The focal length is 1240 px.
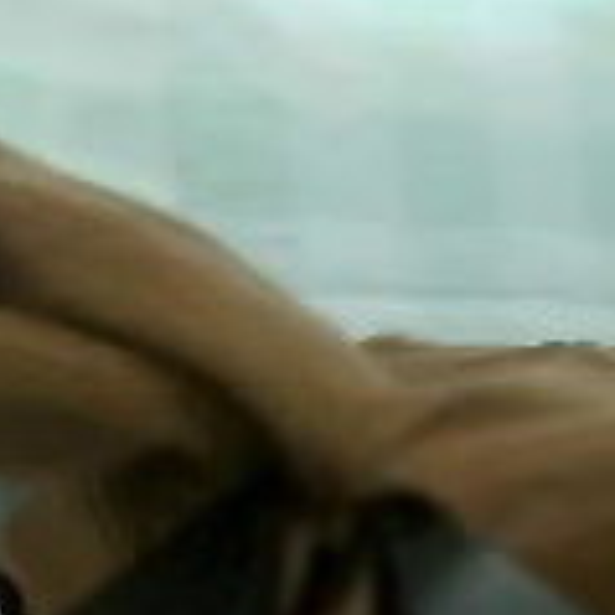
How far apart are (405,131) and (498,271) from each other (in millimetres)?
55

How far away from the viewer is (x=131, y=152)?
14.03 inches

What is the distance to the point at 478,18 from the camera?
428 millimetres

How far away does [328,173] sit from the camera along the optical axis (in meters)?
0.385

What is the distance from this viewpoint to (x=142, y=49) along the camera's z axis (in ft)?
1.201

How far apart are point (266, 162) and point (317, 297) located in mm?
43

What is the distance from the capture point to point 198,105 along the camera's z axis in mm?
370

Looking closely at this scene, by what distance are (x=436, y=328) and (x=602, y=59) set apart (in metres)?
0.132

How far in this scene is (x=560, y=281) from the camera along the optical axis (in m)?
0.417

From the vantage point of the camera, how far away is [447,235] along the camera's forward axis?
40.0 cm

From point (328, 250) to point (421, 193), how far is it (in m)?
0.041

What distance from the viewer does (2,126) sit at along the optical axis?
0.341 m

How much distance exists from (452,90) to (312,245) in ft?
0.267

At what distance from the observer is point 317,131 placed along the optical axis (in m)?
0.387

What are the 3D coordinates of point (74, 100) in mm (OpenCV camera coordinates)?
(-65, -58, 352)

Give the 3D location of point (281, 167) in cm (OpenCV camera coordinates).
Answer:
(-0.8, -4.2, 37.8)

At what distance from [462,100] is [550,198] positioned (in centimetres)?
4.5

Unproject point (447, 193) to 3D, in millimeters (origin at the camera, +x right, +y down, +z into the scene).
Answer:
(45, -37, 404)
